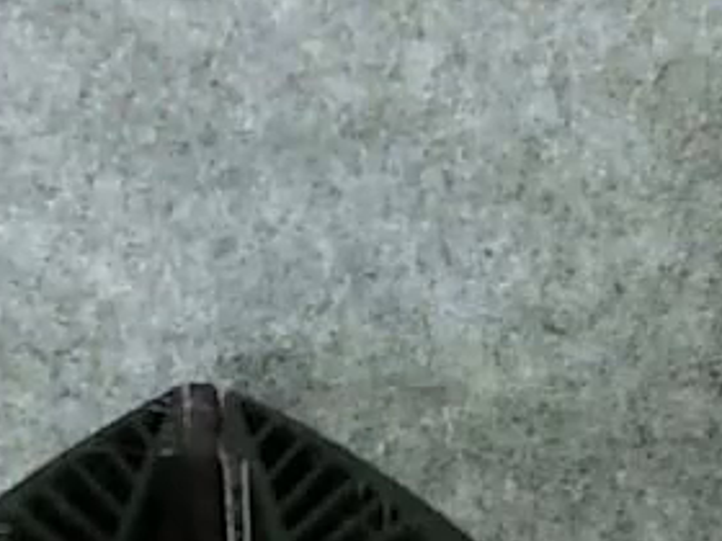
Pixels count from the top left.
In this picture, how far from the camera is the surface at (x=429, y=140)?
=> 13.0 cm.
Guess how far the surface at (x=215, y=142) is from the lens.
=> The camera is 13.0 cm from the surface at (x=215, y=142).
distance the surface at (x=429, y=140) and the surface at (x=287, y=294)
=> About 2.3 cm, straight-line.
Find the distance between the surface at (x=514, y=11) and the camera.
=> I'd estimate 13.1 cm.
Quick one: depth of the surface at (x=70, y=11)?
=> Close to 13.0 cm.
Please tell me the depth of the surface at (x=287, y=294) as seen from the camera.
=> Depth: 13.0 cm.
